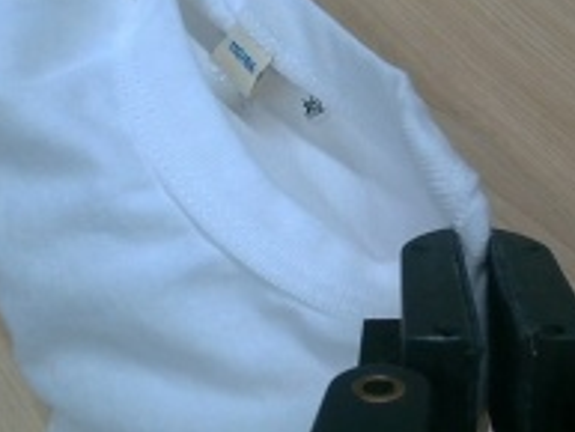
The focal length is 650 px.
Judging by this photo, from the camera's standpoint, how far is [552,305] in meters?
0.077

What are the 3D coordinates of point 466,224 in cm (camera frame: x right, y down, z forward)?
(3.3, 0.2, 11.4)

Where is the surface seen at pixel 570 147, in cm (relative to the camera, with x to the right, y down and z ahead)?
(10.2, -2.5, 22.2)

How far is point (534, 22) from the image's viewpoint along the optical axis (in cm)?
25.0

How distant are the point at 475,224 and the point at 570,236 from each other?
11.2 cm

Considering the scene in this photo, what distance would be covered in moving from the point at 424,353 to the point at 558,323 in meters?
0.017

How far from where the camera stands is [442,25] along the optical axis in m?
0.255

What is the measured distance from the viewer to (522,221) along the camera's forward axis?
21.1 cm

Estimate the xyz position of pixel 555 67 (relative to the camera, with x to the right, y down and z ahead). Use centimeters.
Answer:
(10.4, -5.8, 23.9)

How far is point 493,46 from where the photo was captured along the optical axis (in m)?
0.247

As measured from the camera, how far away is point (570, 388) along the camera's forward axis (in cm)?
7.0

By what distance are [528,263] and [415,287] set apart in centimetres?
1.8

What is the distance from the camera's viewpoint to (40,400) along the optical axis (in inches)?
8.00

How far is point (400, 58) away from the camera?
0.814ft

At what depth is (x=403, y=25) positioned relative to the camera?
0.256 m
